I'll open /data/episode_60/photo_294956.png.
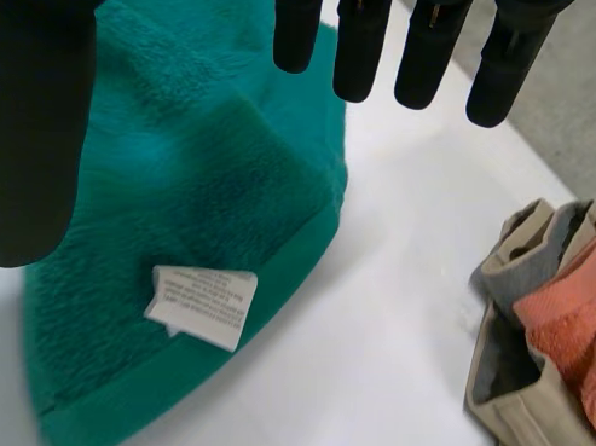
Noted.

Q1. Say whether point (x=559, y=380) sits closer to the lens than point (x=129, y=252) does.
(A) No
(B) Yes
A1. (A)

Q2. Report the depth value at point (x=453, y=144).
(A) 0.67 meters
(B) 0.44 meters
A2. (B)

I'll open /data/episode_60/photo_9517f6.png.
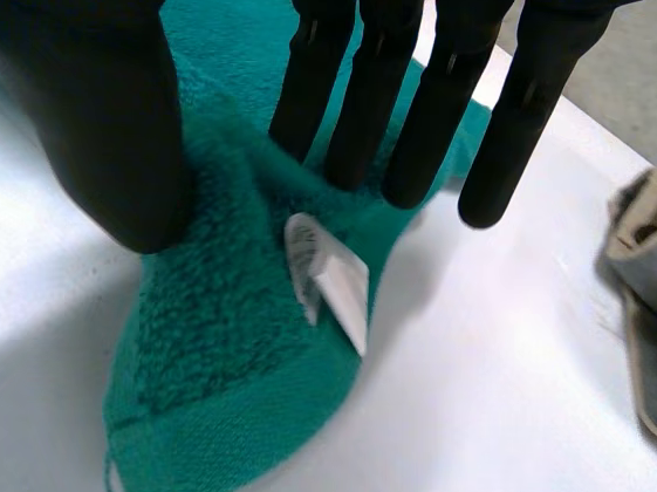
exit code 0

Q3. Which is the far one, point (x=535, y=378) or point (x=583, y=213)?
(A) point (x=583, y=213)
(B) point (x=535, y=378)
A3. (A)

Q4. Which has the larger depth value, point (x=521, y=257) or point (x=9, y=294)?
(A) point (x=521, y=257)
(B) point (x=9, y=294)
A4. (A)

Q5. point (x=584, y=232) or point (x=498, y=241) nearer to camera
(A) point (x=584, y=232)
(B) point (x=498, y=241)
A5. (B)

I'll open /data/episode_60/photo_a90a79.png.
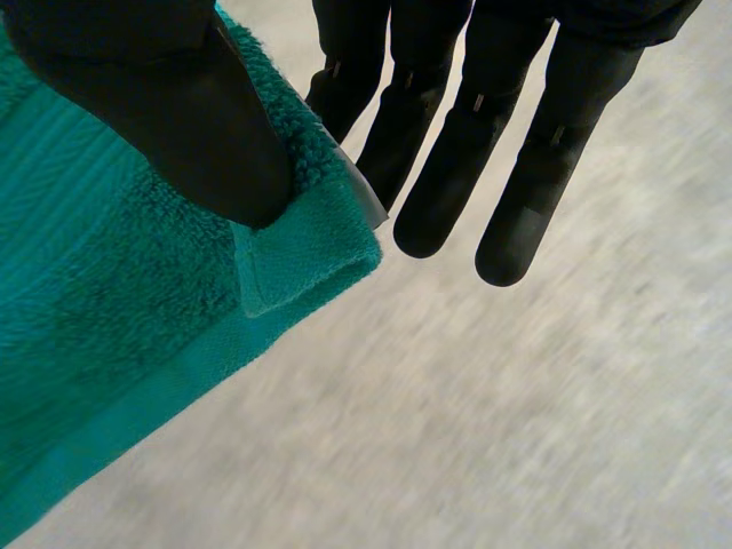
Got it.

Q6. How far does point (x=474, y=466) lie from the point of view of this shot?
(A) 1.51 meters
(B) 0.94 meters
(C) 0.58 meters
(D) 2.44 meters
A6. (C)

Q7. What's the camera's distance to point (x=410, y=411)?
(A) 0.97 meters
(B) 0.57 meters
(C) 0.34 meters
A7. (B)

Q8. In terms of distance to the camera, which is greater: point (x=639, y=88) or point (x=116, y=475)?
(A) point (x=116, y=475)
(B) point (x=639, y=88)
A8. (B)

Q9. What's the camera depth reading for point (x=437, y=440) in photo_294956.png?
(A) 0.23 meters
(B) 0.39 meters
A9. (A)

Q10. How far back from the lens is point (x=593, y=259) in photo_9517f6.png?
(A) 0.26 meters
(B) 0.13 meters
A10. (A)

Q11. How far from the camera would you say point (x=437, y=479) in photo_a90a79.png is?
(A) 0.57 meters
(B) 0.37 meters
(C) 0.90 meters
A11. (A)

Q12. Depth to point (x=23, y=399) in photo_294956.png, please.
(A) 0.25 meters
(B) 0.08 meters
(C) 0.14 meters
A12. (C)

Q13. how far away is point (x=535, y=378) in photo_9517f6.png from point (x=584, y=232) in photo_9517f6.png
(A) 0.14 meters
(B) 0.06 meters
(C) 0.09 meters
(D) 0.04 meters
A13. (A)

